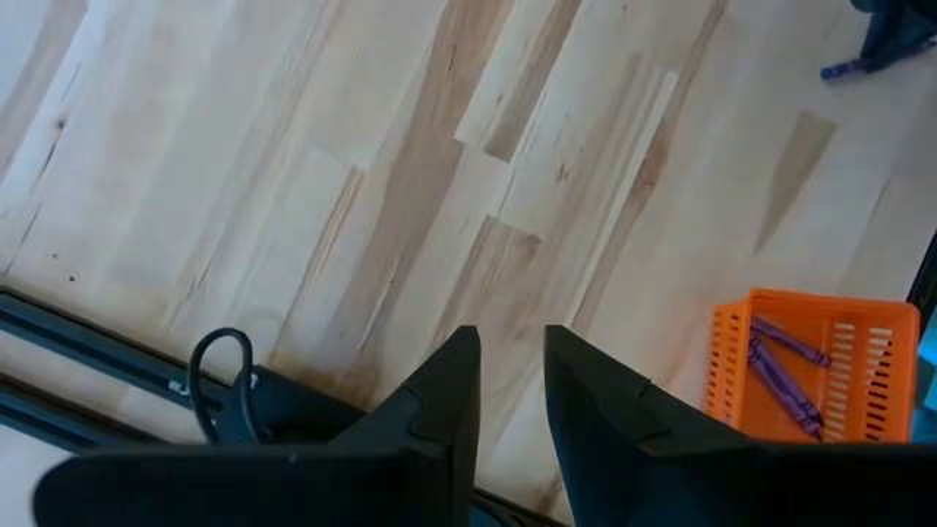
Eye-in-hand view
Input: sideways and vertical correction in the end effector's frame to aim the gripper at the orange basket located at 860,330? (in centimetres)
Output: Right: 25.8 cm, then down: 9.6 cm
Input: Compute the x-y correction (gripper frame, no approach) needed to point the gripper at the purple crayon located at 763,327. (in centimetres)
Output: Right: 20.0 cm, then down: 10.2 cm
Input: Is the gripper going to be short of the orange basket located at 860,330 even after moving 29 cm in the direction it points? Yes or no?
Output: No
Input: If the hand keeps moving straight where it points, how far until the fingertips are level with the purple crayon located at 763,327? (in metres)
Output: 0.210 m
